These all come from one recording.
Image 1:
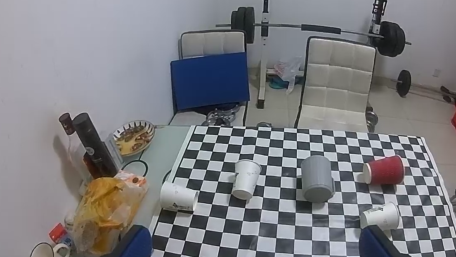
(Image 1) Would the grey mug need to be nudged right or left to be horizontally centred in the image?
left

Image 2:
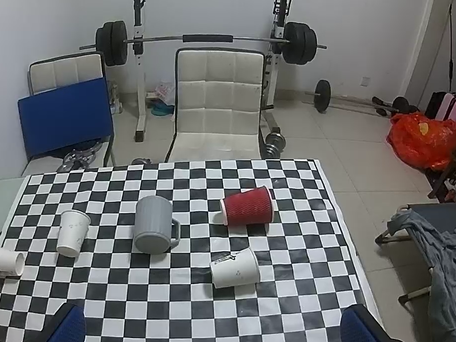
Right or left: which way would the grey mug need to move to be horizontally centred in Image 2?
right

